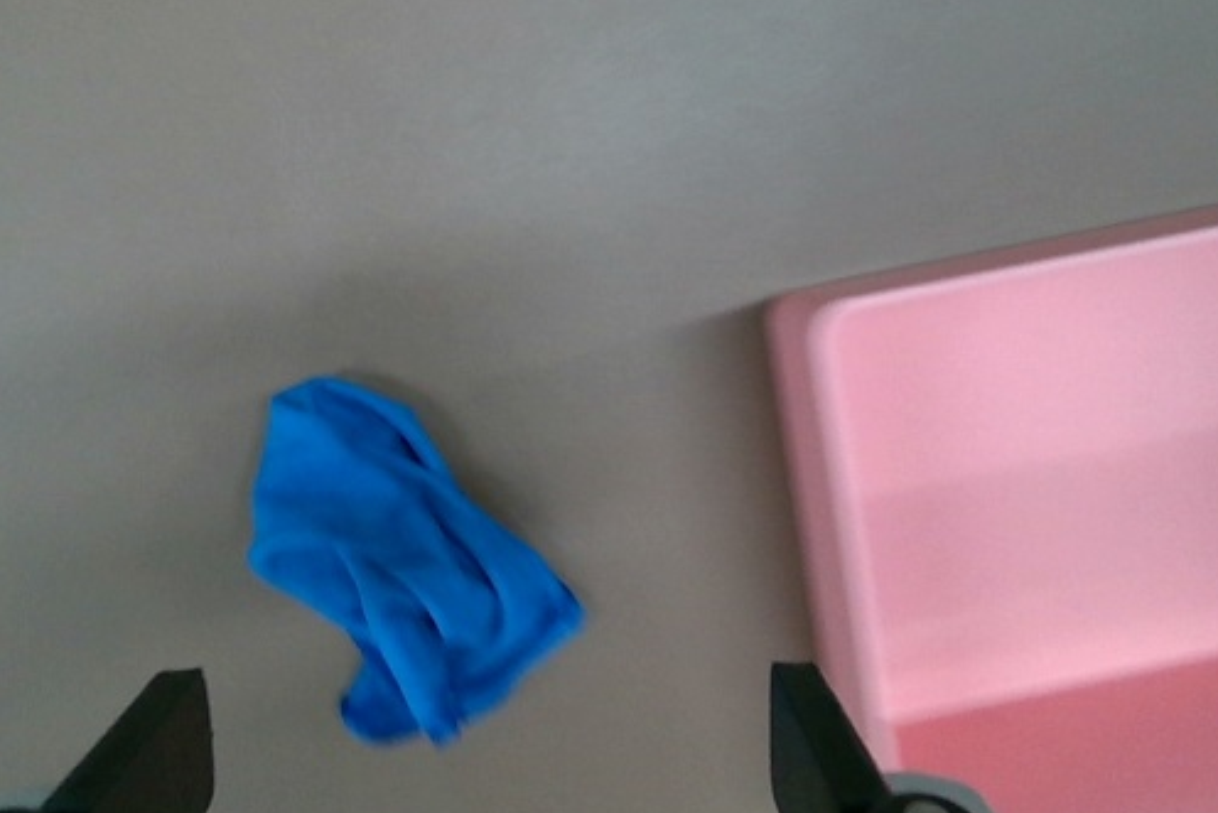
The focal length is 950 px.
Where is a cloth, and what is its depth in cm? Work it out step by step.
Pixel: (369, 531)
Edge pixels: (266, 441), (497, 702)
Span in pixels = √((497 − 266)² + (702 − 441)²) = 349 px
Physical span ≈ 16.0 cm
Distance = focal length × physical span / span in pixels = 950 × 16.0 / 349 = 43.6 cm
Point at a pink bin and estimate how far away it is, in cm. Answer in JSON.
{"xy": [1064, 443], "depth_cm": 43.8}
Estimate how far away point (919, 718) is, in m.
0.461
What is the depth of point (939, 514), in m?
0.442
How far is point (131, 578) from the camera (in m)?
0.434
